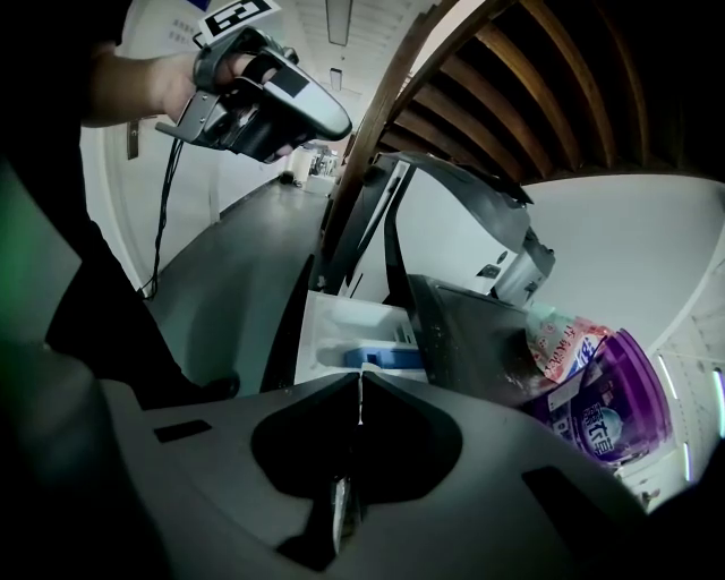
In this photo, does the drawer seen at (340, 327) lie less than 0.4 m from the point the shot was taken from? Yes
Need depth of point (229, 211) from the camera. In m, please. 1.643 m
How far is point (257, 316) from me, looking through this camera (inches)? 37.9 in
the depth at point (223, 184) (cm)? 133.9 cm
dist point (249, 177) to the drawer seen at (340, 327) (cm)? 273.7 cm
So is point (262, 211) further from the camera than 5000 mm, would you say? No
